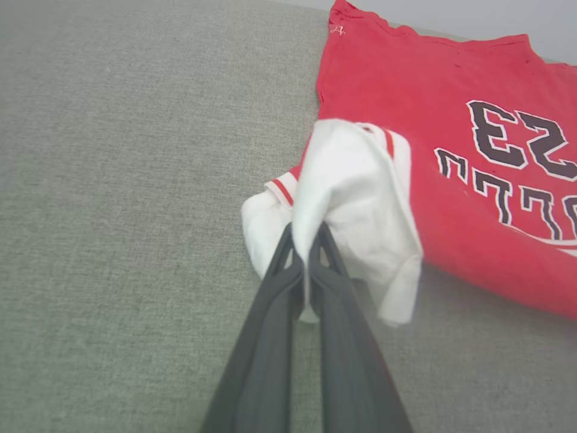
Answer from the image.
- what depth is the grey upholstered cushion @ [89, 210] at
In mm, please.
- 164 mm, roughly.
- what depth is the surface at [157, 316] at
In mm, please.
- 140 mm, roughly.
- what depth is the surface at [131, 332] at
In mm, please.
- 136 mm, roughly.
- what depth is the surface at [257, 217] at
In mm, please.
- 152 mm, roughly.
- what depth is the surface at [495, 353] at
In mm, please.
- 139 mm, roughly.
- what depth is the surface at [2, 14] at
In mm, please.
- 290 mm, roughly.
